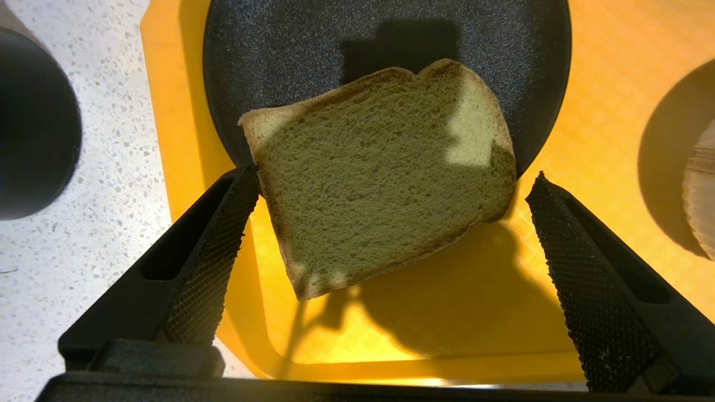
Is the bread @ (380, 172) farther from the camera than pixel (71, 114)?
No
Length of the straight line joining the black plate @ (313, 61) and the bread @ (380, 172)? Use metres. Leave out the unit.
0.082
Determine the distance from pixel (243, 144) to pixel (606, 202). Use metres. Leave out the unit.
0.220
Based on this photo, what's the distance between pixel (10, 113) and pixel (71, 114)? Use metres. Leave out the unit.
0.034
